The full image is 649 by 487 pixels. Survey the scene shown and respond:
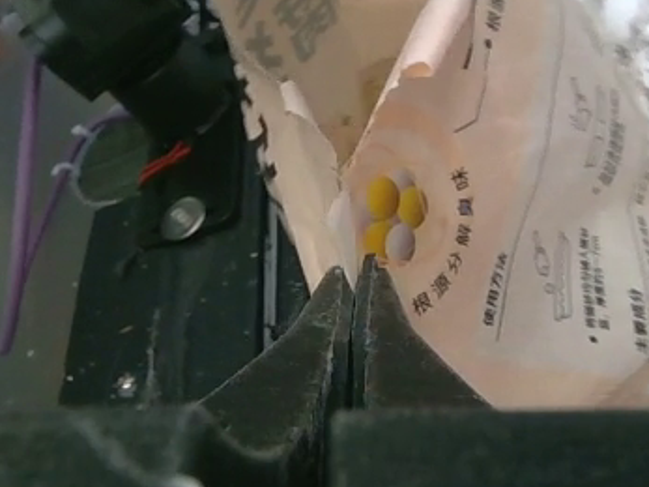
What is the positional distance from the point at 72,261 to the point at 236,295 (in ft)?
0.452

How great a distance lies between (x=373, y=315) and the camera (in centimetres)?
11.6

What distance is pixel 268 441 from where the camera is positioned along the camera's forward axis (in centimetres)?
7.0

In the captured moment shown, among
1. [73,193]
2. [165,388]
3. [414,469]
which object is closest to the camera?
[414,469]

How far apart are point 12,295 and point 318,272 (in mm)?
388

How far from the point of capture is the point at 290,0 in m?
0.151

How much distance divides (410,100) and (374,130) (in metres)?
0.010

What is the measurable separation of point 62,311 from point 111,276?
0.123 feet

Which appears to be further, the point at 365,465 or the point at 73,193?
the point at 73,193

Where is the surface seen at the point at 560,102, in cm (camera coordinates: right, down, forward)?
(5.9, -3.5, 17.9)

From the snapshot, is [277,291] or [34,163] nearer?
[277,291]

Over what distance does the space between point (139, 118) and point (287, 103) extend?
1.097ft

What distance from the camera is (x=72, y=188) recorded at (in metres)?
0.526

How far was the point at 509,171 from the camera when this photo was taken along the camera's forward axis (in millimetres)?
169

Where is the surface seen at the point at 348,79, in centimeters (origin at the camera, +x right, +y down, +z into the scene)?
(0.6, -3.7, 16.2)

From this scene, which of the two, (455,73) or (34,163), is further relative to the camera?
(34,163)

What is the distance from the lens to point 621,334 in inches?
7.71

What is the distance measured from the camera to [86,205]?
20.01 inches

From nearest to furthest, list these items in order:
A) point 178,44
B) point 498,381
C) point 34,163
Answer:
1. point 498,381
2. point 178,44
3. point 34,163

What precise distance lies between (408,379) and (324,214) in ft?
0.235

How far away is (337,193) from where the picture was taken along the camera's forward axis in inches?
6.07

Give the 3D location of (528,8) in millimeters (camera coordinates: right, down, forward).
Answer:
(49, -56, 169)

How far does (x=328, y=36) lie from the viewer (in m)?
0.157
